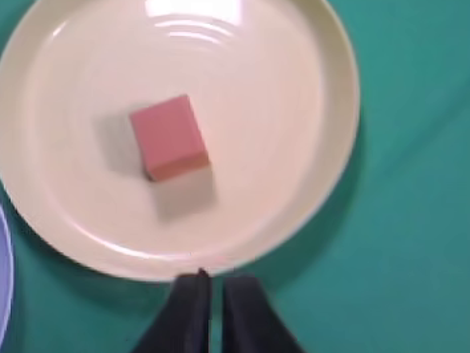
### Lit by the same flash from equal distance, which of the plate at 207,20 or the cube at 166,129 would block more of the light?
The plate.

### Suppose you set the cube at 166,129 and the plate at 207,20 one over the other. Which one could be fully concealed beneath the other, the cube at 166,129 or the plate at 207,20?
The cube.

